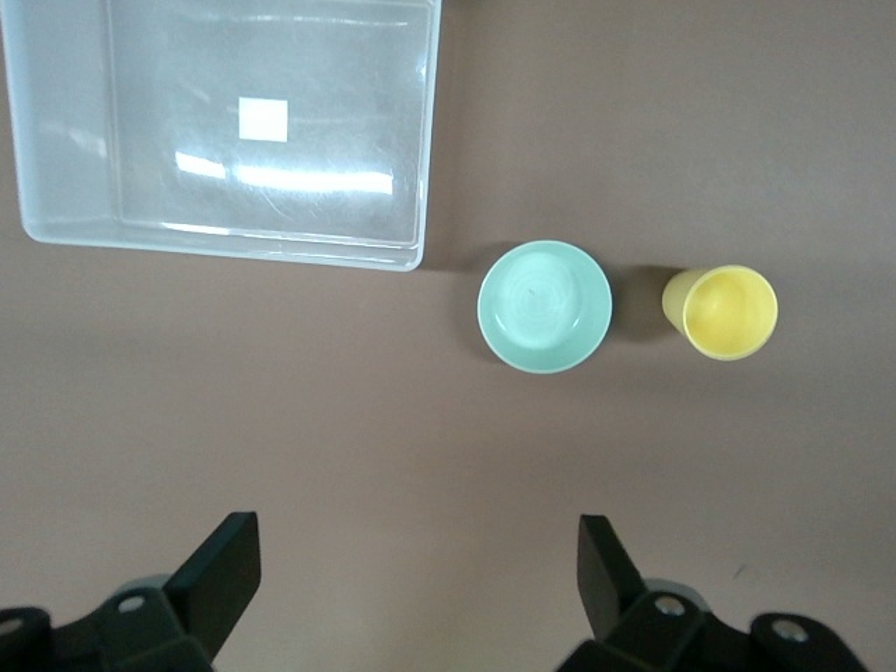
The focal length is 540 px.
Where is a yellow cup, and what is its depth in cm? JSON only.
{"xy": [723, 307], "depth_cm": 50.8}
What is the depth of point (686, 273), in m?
0.496
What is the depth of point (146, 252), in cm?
52.7
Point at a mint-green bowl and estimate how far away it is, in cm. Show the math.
Location: (546, 300)
Opposite edges: (478, 307), (611, 307)
Span in the image = 611 - 478 = 133 px
Real span ≈ 12.1 cm
Distance from the camera = focal length × real span / span in the image = 540 × 12.1 / 133 = 49.1 cm
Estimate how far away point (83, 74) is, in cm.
47.3
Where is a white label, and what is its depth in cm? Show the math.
Location: (262, 118)
Opposite edges: (240, 120), (287, 120)
Span in the image = 287 - 240 = 47 px
Real span ≈ 4.4 cm
Distance from the camera = focal length × real span / span in the image = 540 × 4.4 / 47 = 50.6 cm
